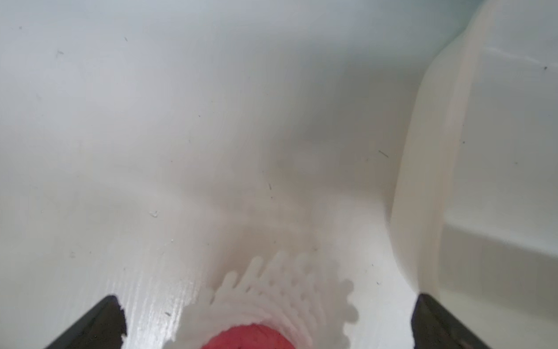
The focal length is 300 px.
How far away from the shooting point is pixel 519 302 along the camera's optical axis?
0.595 feet

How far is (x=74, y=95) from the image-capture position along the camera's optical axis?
16.2 centimetres

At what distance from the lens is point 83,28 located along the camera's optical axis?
0.161 m

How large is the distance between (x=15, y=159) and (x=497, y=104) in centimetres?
27.9

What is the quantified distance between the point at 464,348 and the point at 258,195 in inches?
4.37

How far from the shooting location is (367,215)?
17.4 cm

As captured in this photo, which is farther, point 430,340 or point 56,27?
point 56,27

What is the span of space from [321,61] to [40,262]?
0.193 metres

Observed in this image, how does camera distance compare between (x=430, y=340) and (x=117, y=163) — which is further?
(x=117, y=163)

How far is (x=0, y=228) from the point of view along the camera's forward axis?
16.4 centimetres

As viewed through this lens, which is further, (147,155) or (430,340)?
(147,155)

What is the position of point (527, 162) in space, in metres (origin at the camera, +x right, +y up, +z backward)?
(0.141, 0.008, -0.178)

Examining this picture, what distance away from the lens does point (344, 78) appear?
17.0 centimetres

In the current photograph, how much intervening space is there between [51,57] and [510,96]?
26.7 cm

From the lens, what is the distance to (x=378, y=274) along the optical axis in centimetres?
17.7

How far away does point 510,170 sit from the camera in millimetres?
178

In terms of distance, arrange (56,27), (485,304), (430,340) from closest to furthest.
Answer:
(430,340) < (56,27) < (485,304)

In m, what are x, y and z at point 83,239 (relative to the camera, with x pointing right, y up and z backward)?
(-0.112, -0.034, -0.167)

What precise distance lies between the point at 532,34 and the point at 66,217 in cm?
27.1

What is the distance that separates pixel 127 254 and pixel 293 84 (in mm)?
131

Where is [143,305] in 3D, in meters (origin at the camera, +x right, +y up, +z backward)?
(-0.077, -0.068, -0.171)

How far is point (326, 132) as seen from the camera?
17.1cm

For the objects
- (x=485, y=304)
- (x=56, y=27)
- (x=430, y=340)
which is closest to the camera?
(x=430, y=340)
